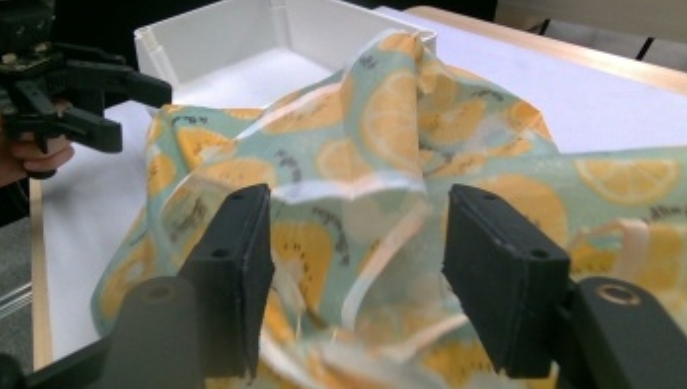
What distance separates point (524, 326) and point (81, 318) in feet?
0.985

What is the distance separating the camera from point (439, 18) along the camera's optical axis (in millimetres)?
601

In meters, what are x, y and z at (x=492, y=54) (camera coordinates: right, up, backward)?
(0.161, 0.152, -0.471)

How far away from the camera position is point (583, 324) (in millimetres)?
63

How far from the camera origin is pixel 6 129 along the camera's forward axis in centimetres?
27.4

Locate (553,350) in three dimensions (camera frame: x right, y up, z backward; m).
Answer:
(0.035, -0.026, -0.073)

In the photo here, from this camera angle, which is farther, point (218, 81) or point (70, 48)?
point (218, 81)

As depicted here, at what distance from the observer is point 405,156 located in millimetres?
144

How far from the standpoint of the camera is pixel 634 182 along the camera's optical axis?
0.167 m

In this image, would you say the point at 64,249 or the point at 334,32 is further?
the point at 334,32

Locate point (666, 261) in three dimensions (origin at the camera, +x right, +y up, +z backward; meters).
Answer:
(0.083, -0.017, -0.115)

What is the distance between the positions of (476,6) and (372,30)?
1022 mm

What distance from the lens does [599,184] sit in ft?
0.557

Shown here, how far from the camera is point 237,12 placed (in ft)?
1.720

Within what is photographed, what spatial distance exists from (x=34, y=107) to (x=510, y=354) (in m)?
0.328

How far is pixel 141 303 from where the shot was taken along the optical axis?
0.203 ft

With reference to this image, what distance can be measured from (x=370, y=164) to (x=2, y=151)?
34.4 cm

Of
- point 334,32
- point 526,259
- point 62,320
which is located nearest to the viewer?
point 526,259

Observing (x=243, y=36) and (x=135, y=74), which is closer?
(x=135, y=74)

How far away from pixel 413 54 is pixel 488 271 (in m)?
0.132

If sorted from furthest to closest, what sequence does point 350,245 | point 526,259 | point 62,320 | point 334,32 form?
point 334,32 > point 62,320 > point 350,245 > point 526,259

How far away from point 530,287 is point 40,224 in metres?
0.424

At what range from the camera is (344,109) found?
17.8cm
